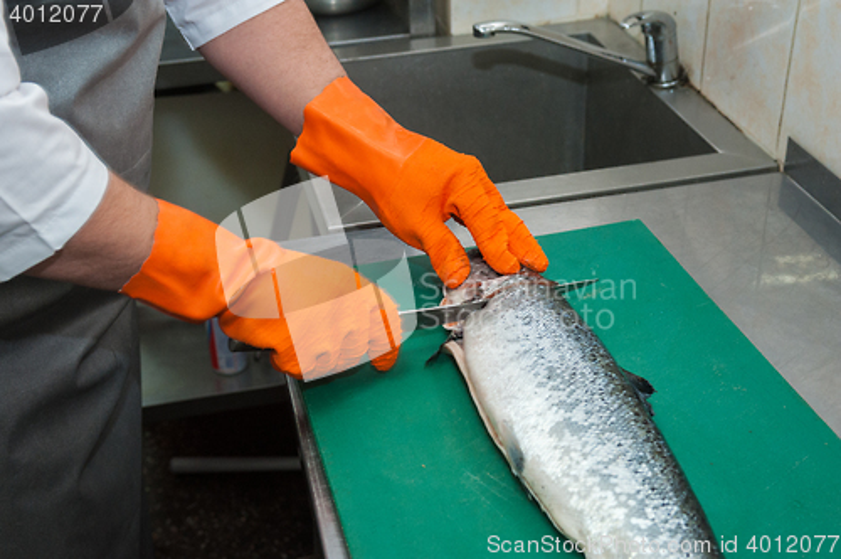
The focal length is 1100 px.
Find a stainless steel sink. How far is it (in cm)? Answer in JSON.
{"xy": [547, 115], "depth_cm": 143.6}
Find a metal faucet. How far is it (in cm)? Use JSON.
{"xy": [646, 22], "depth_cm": 123.2}
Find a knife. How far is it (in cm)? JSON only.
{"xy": [436, 312], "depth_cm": 97.2}
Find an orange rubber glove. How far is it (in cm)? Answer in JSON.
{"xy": [268, 295], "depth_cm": 90.9}
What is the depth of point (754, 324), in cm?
95.8
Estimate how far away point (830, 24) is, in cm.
100.9
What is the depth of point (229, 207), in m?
1.58
